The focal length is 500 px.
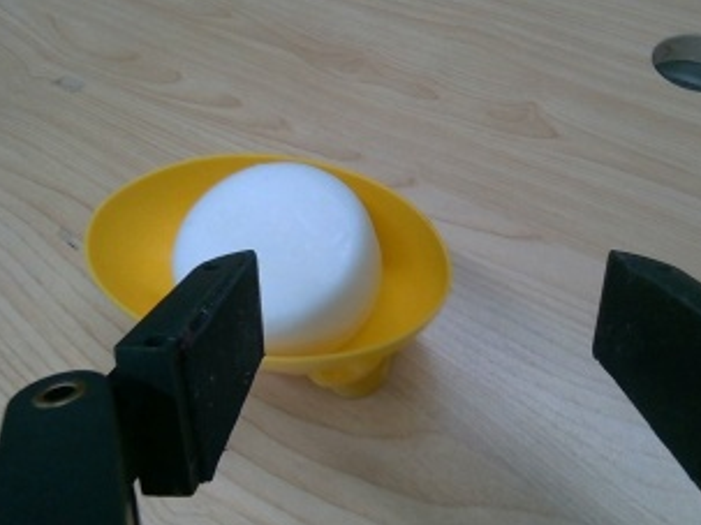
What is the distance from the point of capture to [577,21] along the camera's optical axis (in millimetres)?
292

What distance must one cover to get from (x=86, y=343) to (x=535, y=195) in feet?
0.687

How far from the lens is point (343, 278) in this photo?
0.147 metres

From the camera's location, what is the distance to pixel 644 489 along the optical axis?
0.524 ft

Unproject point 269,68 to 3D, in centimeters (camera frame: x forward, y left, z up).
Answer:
(30.6, 4.8, 11.7)

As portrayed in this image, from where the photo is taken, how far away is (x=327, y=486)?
176mm

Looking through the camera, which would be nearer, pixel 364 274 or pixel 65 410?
pixel 65 410

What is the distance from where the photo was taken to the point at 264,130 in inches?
10.91

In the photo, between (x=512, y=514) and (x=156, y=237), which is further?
(x=156, y=237)

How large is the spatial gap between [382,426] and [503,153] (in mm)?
145

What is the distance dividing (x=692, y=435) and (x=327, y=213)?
0.364 ft

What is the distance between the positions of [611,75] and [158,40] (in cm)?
27.9

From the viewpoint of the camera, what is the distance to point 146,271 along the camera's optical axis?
0.610ft

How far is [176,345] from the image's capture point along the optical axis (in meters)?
0.070

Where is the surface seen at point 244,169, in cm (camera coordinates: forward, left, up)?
(17.4, 3.6, 3.2)

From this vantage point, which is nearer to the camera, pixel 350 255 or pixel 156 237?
pixel 350 255

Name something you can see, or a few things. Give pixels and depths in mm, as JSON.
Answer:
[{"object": "yellow bowl", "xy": [130, 237], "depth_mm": 188}]

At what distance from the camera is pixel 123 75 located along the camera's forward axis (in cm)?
32.1
